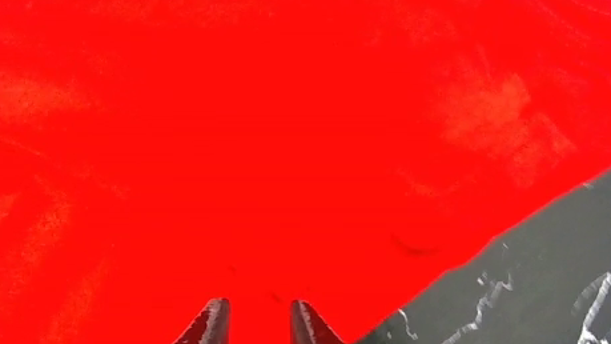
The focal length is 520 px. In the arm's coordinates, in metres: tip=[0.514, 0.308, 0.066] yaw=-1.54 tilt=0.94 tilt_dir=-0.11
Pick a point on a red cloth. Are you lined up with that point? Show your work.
Red cloth: pixel (108, 126)
Spot straight below the gripper: (234, 303)
Gap right in the picture: about -0.045 m
Gap up in the picture: about 0.062 m
Picture right, in the arm's axes = (cos(yaw), sin(yaw)) = (cos(-1.54), sin(-1.54)) = (0.031, -1.000)
Picture up, in the arm's axes = (-sin(yaw), cos(yaw)) = (1.000, 0.031)
Move = gap right * picture right + gap up * picture up = -0.045 * (0.031, -1.000) + 0.062 * (1.000, 0.031) = (0.061, 0.047) m
Goal = tip + move = (0.514, 0.308) + (0.061, 0.047) = (0.575, 0.355) m
Distance to move = sqrt(0.061^2 + 0.047^2) = 0.077 m
Lined up (within 0.02 m)? 0.077 >= 0.02, so no
